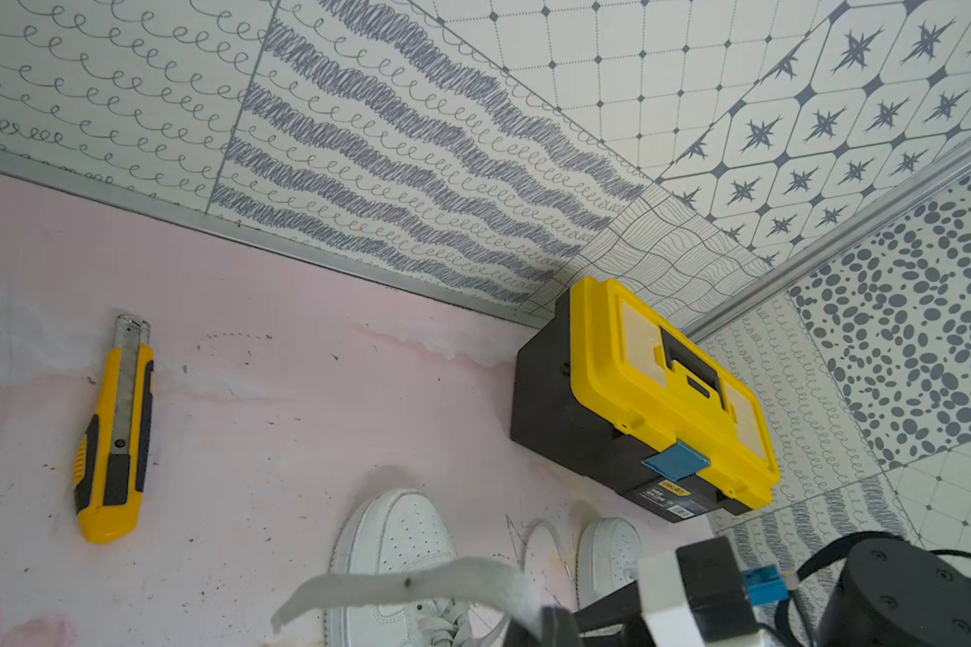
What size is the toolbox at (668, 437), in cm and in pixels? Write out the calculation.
Real size ≈ 37.4 cm
Edges: (534, 336), (760, 507)
Size in pixels = sqrt((760 - 534)^2 + (507 - 336)^2) = 283 px
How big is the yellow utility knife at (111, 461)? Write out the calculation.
Real size ≈ 15.8 cm
Edges: (99, 543), (133, 316)
Size in pixels = sqrt((133 - 99)^2 + (543 - 316)^2) = 230 px
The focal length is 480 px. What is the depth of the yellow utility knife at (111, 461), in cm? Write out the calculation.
Depth = focal length * real size / size in pixels = 480 * 15.8 / 230 = 33.0 cm
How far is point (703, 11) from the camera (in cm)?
43.7
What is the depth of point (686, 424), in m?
0.55
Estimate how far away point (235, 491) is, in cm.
37.5
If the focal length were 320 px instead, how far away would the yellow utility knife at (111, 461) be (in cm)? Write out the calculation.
Depth = focal length * real size / size in pixels = 320 * 15.8 / 230 = 22.0 cm
